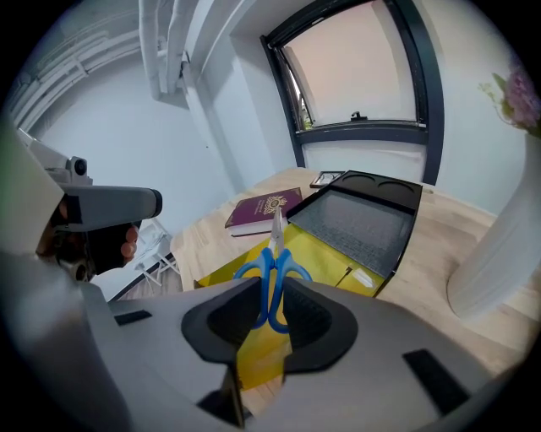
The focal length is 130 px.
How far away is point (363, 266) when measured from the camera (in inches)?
5.35

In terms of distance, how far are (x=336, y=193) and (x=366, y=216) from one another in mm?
101

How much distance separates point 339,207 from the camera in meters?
0.241

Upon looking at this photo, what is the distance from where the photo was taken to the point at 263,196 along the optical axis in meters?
0.438

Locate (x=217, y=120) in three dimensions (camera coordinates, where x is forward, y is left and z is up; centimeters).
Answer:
(119.0, 62.4, 108.2)

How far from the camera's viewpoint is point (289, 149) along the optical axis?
963 millimetres

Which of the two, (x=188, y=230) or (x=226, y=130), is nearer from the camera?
(x=188, y=230)

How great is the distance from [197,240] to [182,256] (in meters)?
0.075

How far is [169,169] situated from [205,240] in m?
1.482

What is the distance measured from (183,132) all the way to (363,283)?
1.950 metres

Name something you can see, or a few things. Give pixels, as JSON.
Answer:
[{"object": "blue-handled scissors", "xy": [272, 272]}]

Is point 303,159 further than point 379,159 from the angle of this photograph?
Yes

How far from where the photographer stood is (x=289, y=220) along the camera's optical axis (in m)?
0.259

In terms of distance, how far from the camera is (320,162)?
969mm

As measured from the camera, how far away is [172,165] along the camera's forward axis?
1258mm

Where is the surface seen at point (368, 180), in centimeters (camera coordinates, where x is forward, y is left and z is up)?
(26.5, -23.7, 8.6)

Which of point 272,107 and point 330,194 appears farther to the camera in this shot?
point 272,107

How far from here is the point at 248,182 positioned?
146.4 cm
